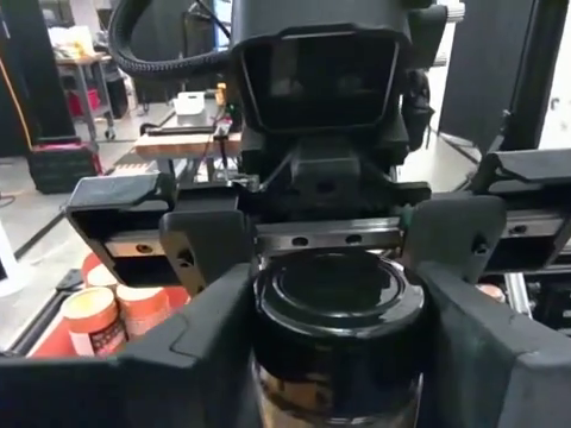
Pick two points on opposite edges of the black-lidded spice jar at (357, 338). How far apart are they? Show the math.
Physical size ≈ 3.8 cm
Endpoints: (256, 338), (422, 338)
Size in pixels = 422 - 256 = 166 px
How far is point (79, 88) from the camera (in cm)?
403.5
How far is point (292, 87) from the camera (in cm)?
11.9
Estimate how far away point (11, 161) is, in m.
3.94
